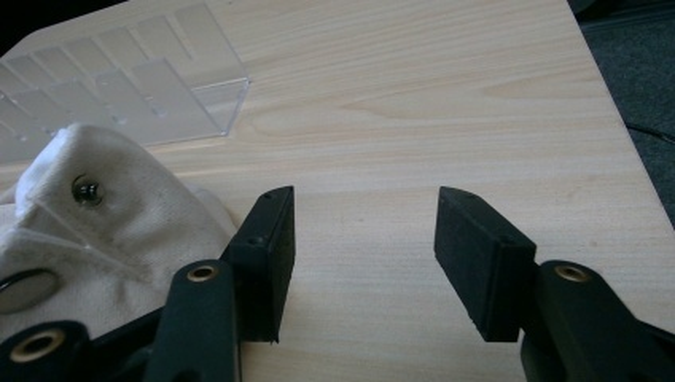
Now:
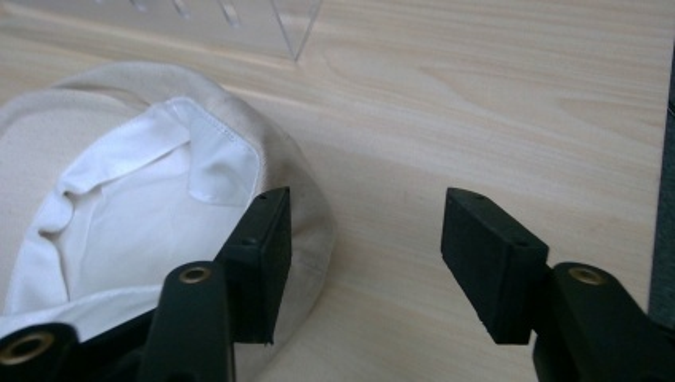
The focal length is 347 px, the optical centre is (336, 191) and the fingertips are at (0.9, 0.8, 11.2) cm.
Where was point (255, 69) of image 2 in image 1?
[189, 153]
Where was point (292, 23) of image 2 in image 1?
[220, 109]
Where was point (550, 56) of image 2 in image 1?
[461, 61]
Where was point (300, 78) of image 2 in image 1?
[231, 148]
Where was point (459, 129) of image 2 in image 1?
[389, 144]
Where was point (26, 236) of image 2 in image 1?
out of view
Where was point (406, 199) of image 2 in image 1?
[343, 226]
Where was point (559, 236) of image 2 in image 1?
[536, 213]
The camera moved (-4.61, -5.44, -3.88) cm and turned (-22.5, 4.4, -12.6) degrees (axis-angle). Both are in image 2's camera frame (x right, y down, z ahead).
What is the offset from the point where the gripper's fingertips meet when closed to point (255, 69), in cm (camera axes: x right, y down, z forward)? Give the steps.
Match in image 1: (189, 153)
Lens distortion: small
Without the rotation = (189, 153) rotated by (22.5, -4.4, 12.6) degrees = (161, -47)
Disparity in y = -47 − 69 = -116 px
Pixels from centre = -47 − 191 = -238 px
Depth = (focal length × move down − pixels from centre × move ahead) / disparity = (347 × (-5.44) − (-238) × (-3.88)) / (-116) = (-1887.68 − 923.44) / (-116) = -2811.12 / (-116) = 24.2 cm
Right of the camera = (x − centre x) × depth / focal length = (255 − 336) × 24.2 / 347 = -5.6 cm
Down from the camera = (y − centre y) × depth / focal length = (69 − 191) × 24.2 / 347 = -8.5 cm
Offset = (right, down, depth) − fingertips = (-5.6, -8.5, 24.2) − (0.9, 0.8, 11.2) = (-6.5, -9.3, 13.0) cm
Is that point where the fingertips would close? no
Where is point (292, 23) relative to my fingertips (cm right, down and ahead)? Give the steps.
Match in image 1: (220, 109)
Lens distortion: small
Without the rotation = (220, 109) rotated by (22.5, -4.4, 12.6) degrees = (204, -100)
Disparity in y = -100 − 23 = -123 px
Pixels from centre = -100 − 191 = -291 px
Depth = (focal length × move down − pixels from centre × move ahead) / disparity = (347 × (-5.44) − (-291) × (-3.88)) / (-123) = (-1887.68 − 1129.08) / (-123) = -3016.76 / (-123) = 24.5 cm
Right of the camera ≈ -3.1 cm
Down from the camera ≈ -12.1 cm
Offset = (right, down, depth) − fingertips = (-3.1, -12.1, 24.5) − (0.9, 0.8, 11.2) = (-4.0, -12.9, 13.3) cm
Is that point where the fingertips would close? no
